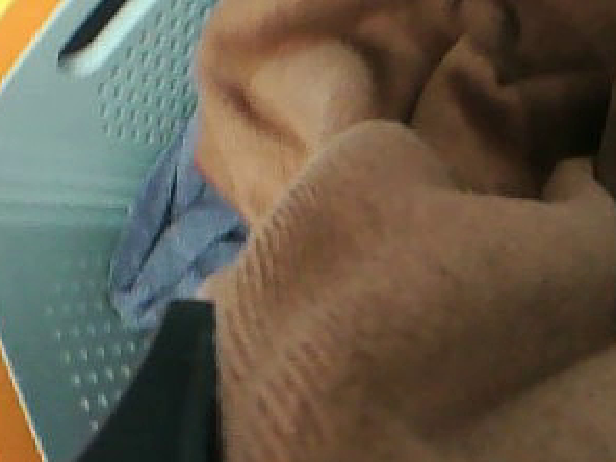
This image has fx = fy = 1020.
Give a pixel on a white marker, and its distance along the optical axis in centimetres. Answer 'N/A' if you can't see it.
N/A

